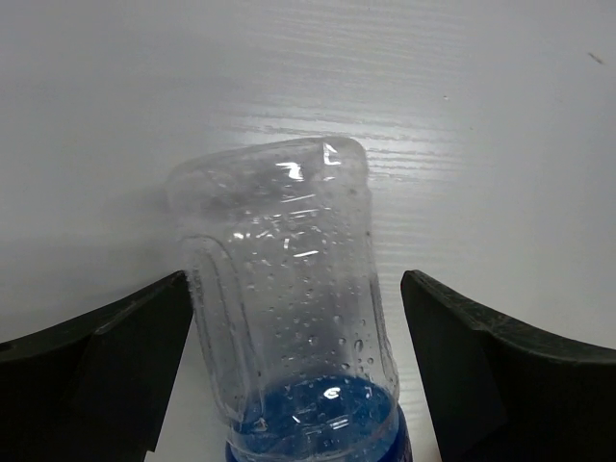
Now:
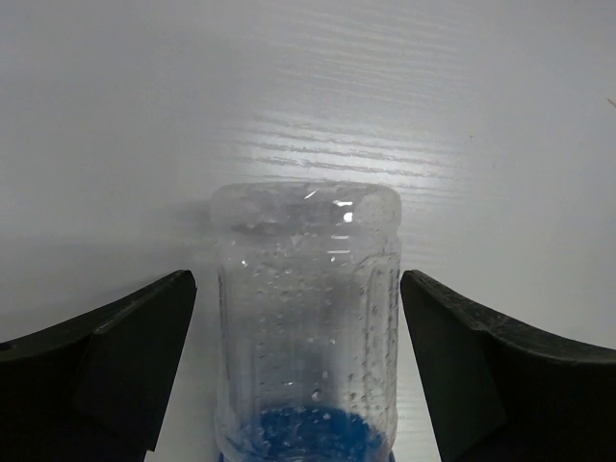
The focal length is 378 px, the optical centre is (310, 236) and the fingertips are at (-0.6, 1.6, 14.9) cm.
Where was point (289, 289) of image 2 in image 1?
[261, 265]
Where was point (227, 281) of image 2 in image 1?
[196, 265]
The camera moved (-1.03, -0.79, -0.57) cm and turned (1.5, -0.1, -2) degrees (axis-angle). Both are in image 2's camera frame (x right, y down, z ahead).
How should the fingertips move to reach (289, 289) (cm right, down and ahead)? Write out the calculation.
Match in image 1: (261, 265)
Lens distortion: small
With the camera's turn undone = (261, 265) rotated by (-1.5, 0.1, 2) degrees = (260, 273)
Parallax in x = 260 - 289 = -29 px
Pixels from centre = 260 - 310 = -50 px
Depth = (focal length * move right - pixels from centre * move ahead) / parallax = (378 * (-1.03) - (-50) * (-0.57)) / (-29) = (-389.34 - 28.5) / (-29) = -417.84 / (-29) = 14.4 cm
Right of the camera = (x - centre x) * depth / focal length = (289 - 310) * 14.4 / 378 = -0.8 cm
Down from the camera = (y - centre y) * depth / focal length = (289 - 236) * 14.4 / 378 = 2.0 cm
Offset = (right, down, depth) - fingertips = (-0.8, 2.0, 14.4) - (-0.6, 1.6, 14.9) = (-0.2, 0.4, -0.5) cm
Would the fingertips close on that exact spot? yes
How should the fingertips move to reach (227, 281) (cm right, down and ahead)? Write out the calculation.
Match in image 1: (196, 265)
Lens distortion: small
With the camera's turn undone = (196, 265) rotated by (-1.5, 0.1, 2) degrees = (195, 271)
Parallax in x = 195 - 227 = -32 px
Pixels from centre = 195 - 310 = -115 px
Depth = (focal length * move right - pixels from centre * move ahead) / parallax = (378 * (-1.03) - (-115) * (-0.57)) / (-32) = (-389.34 - 65.55) / (-32) = -454.89 / (-32) = 14.2 cm
Right of the camera = (x - centre x) * depth / focal length = (227 - 310) * 14.2 / 378 = -3.1 cm
Down from the camera = (y - centre y) * depth / focal length = (281 - 236) * 14.2 / 378 = 1.7 cm
Offset = (right, down, depth) - fingertips = (-3.1, 1.7, 14.2) - (-0.6, 1.6, 14.9) = (-2.5, 0.1, -0.7) cm
Would the fingertips close on that exact spot? maybe
